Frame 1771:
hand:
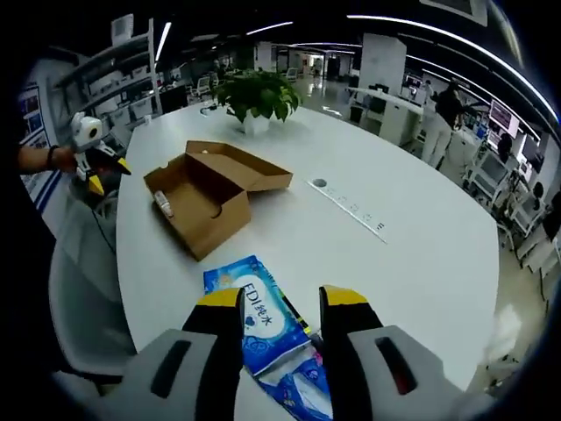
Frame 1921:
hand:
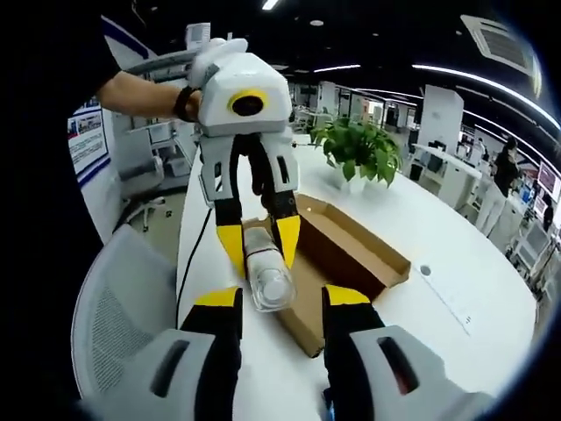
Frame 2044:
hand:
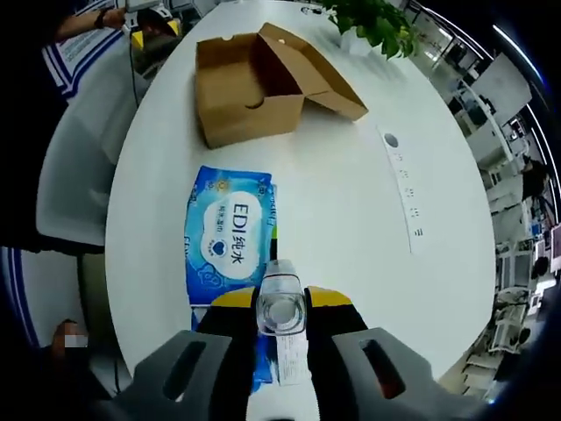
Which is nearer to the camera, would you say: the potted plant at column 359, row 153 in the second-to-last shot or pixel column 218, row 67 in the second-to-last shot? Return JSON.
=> {"estimate": "pixel column 218, row 67 in the second-to-last shot"}
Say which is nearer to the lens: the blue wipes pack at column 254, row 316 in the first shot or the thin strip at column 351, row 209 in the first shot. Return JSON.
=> {"estimate": "blue wipes pack"}
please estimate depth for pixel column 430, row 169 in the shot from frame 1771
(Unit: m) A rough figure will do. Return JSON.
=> {"estimate_m": 0.63}
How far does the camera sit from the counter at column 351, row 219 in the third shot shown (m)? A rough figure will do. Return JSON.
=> {"estimate_m": 0.28}
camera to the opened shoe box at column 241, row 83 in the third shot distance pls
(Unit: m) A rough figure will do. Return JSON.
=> {"estimate_m": 0.34}
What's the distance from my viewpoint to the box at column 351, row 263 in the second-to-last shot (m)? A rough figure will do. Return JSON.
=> {"estimate_m": 0.32}
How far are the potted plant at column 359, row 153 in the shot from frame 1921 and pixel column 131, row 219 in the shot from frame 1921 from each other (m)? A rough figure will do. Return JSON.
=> {"estimate_m": 2.36}
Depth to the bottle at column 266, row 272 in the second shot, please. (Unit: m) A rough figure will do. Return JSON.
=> {"estimate_m": 0.12}
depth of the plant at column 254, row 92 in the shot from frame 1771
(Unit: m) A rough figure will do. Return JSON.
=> {"estimate_m": 0.61}
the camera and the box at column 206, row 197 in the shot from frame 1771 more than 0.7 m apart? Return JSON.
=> {"estimate": false}
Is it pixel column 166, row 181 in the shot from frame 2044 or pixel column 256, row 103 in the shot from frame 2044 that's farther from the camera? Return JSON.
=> {"estimate": "pixel column 166, row 181 in the shot from frame 2044"}
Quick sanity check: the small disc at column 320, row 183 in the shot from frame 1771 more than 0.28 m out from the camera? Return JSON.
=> {"estimate": true}
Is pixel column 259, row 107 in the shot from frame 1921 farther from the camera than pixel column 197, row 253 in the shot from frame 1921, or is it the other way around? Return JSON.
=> {"estimate": "pixel column 197, row 253 in the shot from frame 1921"}
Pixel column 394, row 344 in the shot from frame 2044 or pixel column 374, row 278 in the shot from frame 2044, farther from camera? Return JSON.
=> {"estimate": "pixel column 374, row 278 in the shot from frame 2044"}
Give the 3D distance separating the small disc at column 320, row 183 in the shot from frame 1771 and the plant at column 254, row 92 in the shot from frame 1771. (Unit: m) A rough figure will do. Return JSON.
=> {"estimate_m": 0.44}
